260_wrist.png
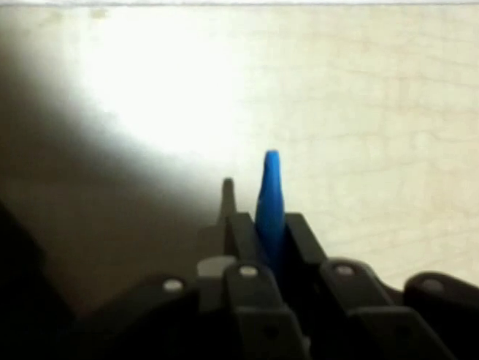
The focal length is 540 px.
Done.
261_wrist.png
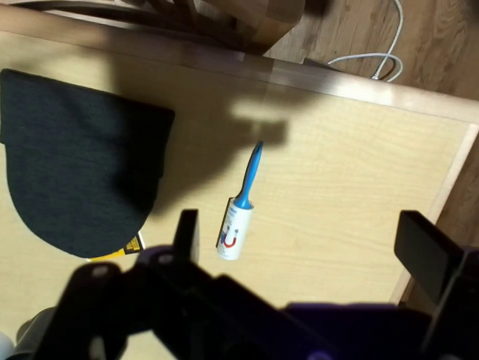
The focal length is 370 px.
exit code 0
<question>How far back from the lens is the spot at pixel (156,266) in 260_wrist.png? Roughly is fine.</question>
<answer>19 centimeters</answer>
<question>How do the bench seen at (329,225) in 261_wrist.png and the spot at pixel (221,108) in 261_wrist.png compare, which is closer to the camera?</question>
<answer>the spot at pixel (221,108) in 261_wrist.png</answer>
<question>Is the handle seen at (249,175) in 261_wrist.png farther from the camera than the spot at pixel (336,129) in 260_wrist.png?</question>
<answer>yep</answer>
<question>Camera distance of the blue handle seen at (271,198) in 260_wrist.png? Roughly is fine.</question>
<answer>16 centimeters</answer>
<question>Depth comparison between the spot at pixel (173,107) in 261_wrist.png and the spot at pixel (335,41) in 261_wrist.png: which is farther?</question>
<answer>the spot at pixel (335,41) in 261_wrist.png</answer>
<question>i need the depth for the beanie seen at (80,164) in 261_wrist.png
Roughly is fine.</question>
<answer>44 centimeters</answer>
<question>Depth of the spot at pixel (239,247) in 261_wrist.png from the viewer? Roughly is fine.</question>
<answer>49 centimeters</answer>
